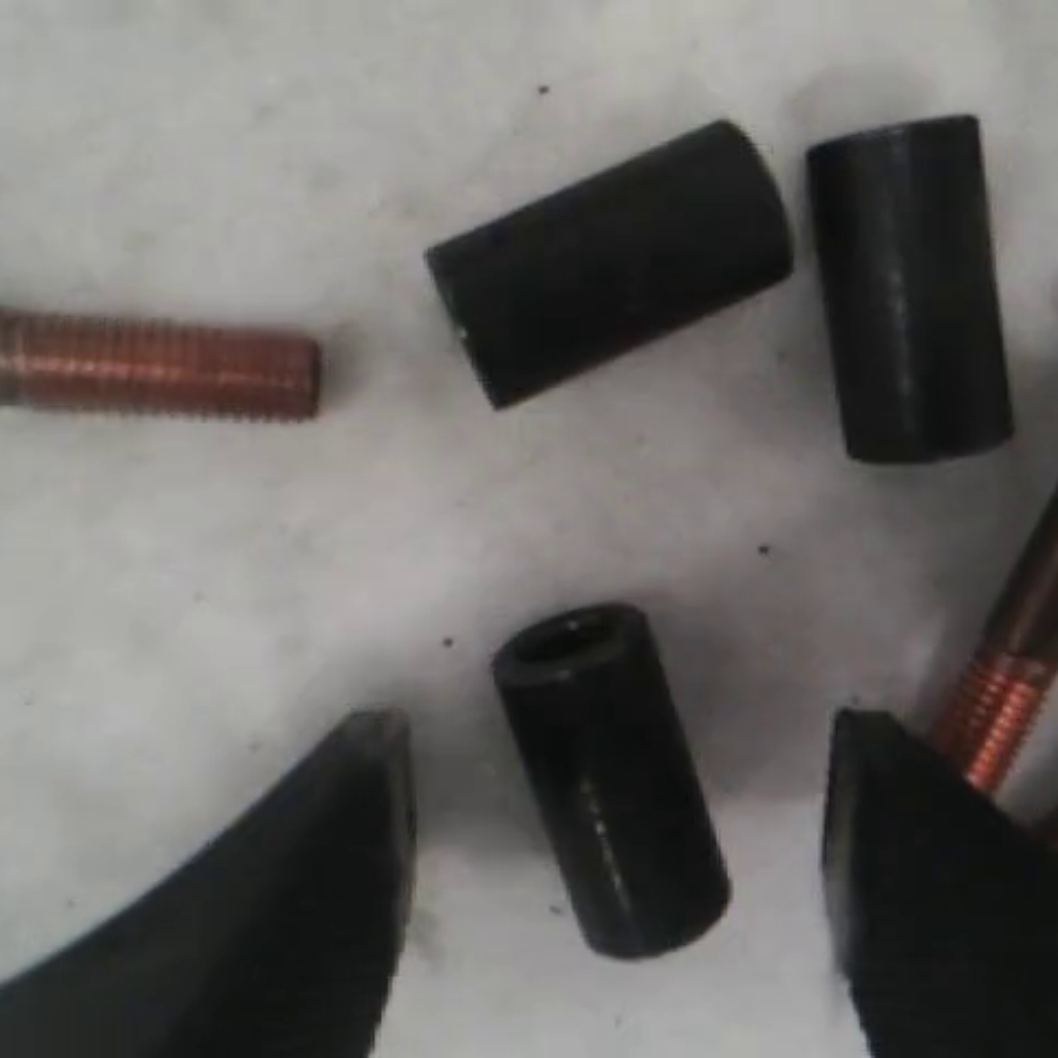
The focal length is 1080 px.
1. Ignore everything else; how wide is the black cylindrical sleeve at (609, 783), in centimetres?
1.8 cm
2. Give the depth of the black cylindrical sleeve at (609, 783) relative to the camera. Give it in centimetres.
11.5 cm
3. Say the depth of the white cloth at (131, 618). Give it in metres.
0.118 m
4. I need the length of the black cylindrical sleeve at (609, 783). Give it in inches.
1.5 in
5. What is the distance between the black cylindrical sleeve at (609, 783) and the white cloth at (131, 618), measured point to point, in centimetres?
5.5 cm
